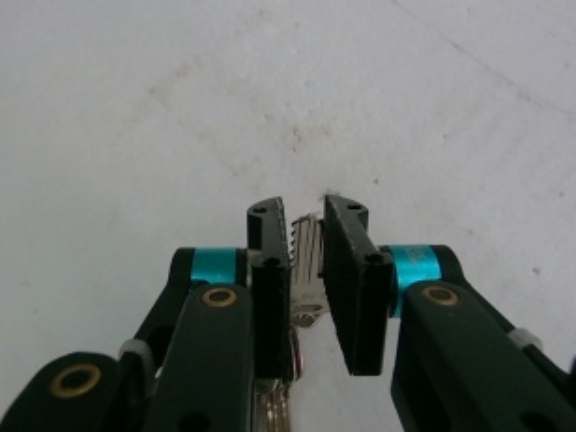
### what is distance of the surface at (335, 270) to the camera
Close to 100 millimetres.

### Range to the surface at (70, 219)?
About 169 millimetres.

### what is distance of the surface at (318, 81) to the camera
It's roughly 193 millimetres from the lens.

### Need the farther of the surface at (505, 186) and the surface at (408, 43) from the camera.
The surface at (408, 43), by depth.

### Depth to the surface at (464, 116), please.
Estimated at 186 millimetres.

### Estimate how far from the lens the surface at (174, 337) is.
The surface at (174, 337) sits about 59 millimetres away.

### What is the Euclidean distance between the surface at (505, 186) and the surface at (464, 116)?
I'd say 36 millimetres.

